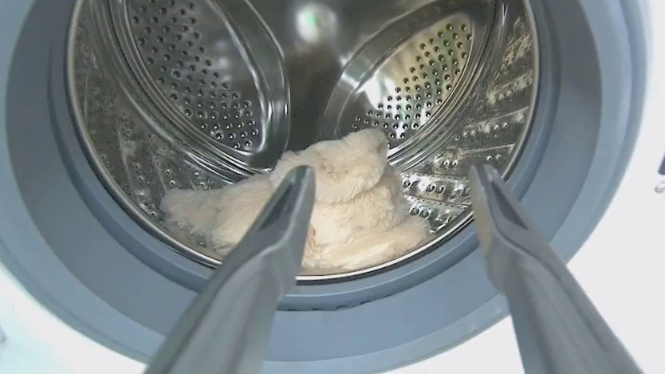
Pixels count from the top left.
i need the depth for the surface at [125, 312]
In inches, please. 9.7
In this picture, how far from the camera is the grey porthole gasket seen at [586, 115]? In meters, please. 0.198
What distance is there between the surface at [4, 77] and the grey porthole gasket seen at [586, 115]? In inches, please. 10.7
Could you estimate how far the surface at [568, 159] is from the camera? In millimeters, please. 225
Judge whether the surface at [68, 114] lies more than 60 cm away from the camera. Nope.
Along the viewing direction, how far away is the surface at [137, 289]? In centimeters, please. 26.9
